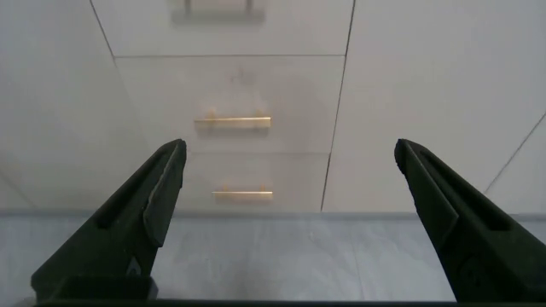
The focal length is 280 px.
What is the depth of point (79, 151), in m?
0.64
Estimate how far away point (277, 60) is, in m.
0.47
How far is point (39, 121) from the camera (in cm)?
58.0
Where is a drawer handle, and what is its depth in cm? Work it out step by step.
Location: (228, 195)
Opposite edges: (213, 194), (272, 193)
Apparent size = √((272 - 213)² + (194 - 193)²) = 59 px
Physical size ≈ 15.1 cm
Distance from the camera = focal length · physical size / apparent size = 280 · 15.1 / 59 = 71.7 cm
